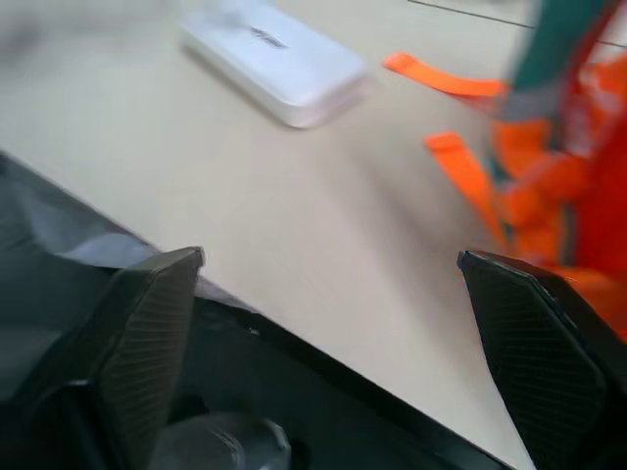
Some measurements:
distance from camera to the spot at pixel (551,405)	6 centimetres
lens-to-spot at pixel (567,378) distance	6 centimetres
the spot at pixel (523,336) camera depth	7 centimetres
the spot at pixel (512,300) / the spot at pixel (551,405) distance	2 centimetres
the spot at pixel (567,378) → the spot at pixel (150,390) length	7 centimetres
